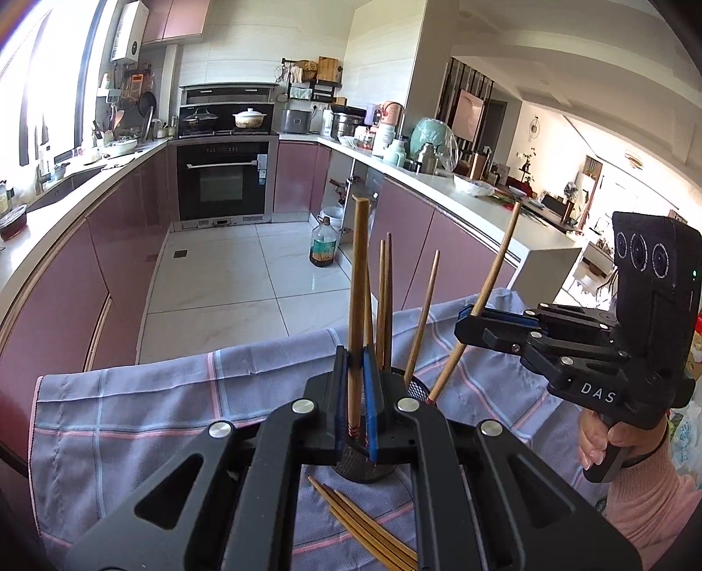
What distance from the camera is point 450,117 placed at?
115.87 inches

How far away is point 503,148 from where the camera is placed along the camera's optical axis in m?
3.582

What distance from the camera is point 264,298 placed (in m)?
1.514

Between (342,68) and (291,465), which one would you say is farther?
(342,68)

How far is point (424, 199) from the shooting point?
102.6 centimetres

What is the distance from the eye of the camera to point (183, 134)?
1650 mm

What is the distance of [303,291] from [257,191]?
106.7cm

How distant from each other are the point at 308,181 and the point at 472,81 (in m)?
2.879

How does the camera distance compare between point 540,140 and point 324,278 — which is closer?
point 324,278

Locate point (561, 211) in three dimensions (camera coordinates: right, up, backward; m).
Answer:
(2.290, 0.795, -2.235)

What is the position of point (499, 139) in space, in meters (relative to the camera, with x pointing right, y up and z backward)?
(2.407, 2.357, -3.487)

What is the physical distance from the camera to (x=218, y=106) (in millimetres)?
1753

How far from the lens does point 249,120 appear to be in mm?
1810

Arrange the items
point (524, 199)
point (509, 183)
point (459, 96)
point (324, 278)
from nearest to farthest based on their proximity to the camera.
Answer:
point (324, 278)
point (524, 199)
point (509, 183)
point (459, 96)

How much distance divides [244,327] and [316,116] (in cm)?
203.9

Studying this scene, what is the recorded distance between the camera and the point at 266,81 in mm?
1919

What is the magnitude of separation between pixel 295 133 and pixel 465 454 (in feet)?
7.886
